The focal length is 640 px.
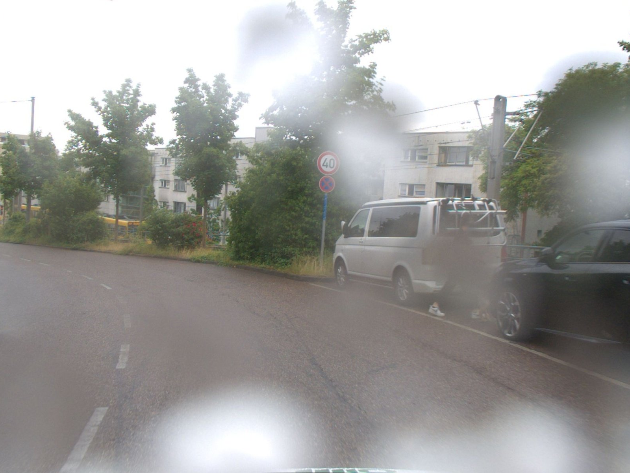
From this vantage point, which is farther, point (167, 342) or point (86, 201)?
point (86, 201)

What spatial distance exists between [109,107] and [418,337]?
85.0 ft

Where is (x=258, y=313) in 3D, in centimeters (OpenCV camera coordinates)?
(-100, 132, 1133)

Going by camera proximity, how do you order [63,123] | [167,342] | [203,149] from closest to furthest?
[167,342] → [203,149] → [63,123]

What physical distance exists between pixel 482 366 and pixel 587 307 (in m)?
1.34

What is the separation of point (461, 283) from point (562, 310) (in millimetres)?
3023

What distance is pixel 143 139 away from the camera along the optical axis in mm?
31471

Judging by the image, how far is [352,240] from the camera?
14296 millimetres

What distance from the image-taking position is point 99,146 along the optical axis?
31.5 meters

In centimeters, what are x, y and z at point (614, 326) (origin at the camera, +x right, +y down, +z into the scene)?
(316, 90, 672)

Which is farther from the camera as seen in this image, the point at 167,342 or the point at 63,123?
the point at 63,123

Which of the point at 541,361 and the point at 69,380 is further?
the point at 541,361

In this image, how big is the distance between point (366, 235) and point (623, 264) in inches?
283

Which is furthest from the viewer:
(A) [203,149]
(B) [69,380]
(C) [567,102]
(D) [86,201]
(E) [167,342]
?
(D) [86,201]

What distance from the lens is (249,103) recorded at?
25040mm

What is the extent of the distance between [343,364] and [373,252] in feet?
19.9

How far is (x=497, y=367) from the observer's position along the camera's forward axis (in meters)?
7.14

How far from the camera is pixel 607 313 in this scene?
6.83m

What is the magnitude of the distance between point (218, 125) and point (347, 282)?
41.9 feet

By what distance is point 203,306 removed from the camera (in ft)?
40.2

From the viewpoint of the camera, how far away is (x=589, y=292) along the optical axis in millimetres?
7032

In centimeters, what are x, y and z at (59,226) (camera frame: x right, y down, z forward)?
(-1466, -57, 3639)

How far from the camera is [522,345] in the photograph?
8.22 m
